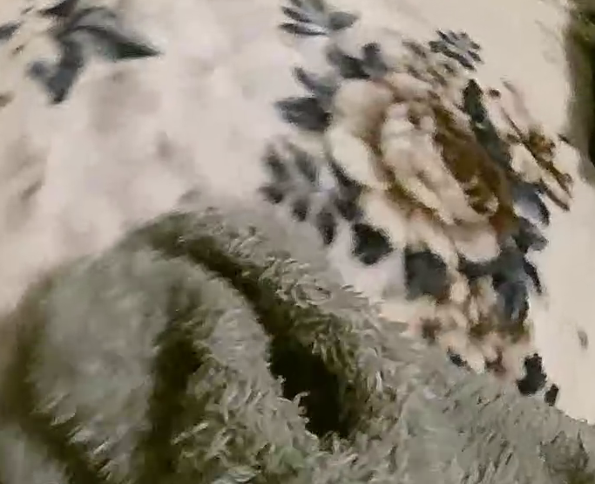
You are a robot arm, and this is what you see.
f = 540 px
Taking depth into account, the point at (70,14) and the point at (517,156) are 9.8 inches apart.
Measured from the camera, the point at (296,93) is 10.0 inches away.
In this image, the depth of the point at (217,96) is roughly 9.5 inches.
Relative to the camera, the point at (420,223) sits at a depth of 9.4 inches.
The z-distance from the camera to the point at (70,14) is 9.6 inches.
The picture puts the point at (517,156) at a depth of 11.0 inches.
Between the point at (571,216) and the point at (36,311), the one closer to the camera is the point at (36,311).
